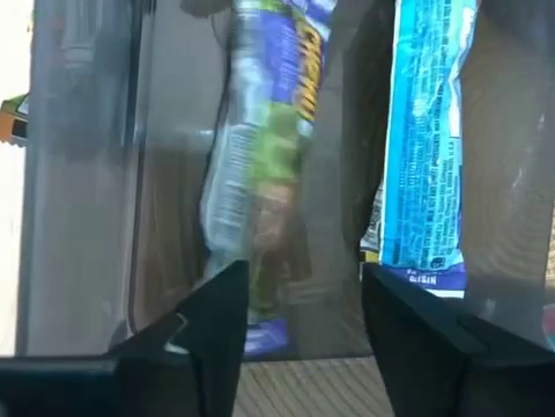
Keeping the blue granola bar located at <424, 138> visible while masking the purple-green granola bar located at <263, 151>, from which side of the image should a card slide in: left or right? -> Left
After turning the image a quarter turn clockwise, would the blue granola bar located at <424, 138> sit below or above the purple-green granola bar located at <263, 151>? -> Below
